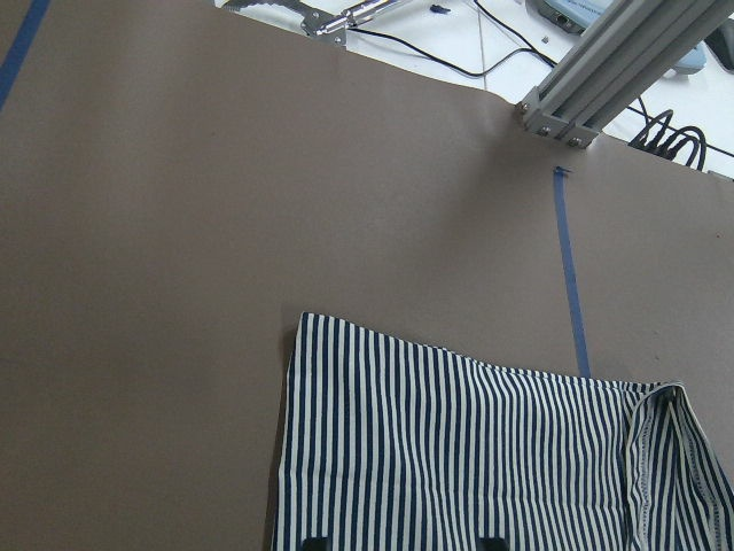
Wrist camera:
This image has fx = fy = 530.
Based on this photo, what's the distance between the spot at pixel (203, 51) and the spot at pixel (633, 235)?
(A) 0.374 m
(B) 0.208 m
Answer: A
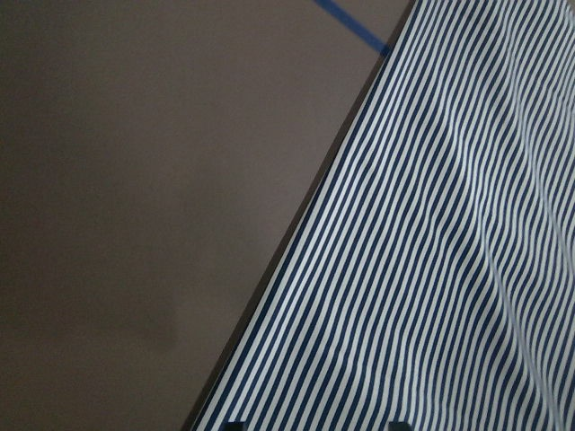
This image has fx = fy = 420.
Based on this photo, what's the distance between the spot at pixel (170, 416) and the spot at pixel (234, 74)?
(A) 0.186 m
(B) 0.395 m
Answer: A
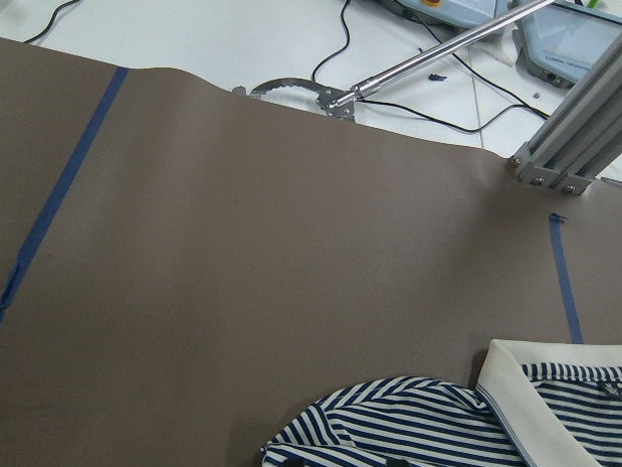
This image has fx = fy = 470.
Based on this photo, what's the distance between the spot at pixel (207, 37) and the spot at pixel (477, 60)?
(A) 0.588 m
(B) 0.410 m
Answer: B
